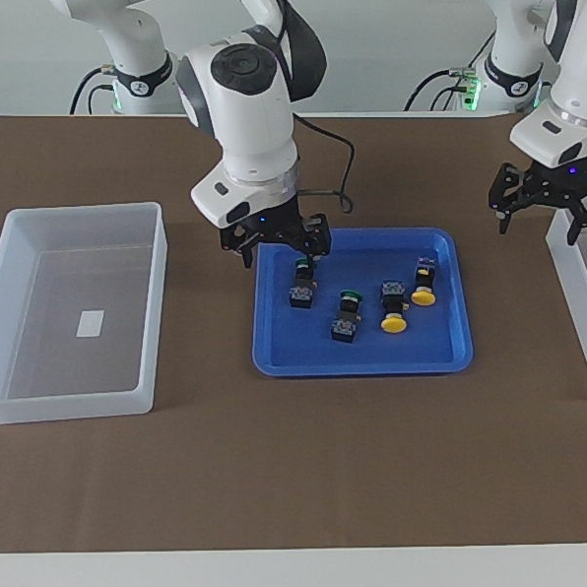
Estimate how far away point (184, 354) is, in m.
0.934
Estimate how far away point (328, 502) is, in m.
0.811
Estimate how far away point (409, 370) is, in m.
0.912
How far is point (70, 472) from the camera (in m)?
0.827
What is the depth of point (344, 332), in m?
0.942
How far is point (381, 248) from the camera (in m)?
1.049
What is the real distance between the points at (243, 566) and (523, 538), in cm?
36.4
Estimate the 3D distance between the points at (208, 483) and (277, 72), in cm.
55.5
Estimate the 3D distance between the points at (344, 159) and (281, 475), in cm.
59.9
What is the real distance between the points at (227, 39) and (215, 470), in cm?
56.8
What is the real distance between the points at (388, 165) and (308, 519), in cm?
64.4
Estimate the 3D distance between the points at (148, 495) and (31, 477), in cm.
16.4
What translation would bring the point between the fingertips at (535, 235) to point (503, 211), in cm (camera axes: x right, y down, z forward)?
-5.3, -3.2, -3.5
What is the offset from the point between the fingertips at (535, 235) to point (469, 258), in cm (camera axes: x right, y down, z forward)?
-4.3, 4.0, 21.7
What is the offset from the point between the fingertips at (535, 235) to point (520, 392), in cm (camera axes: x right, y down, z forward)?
0.4, 23.5, 7.9
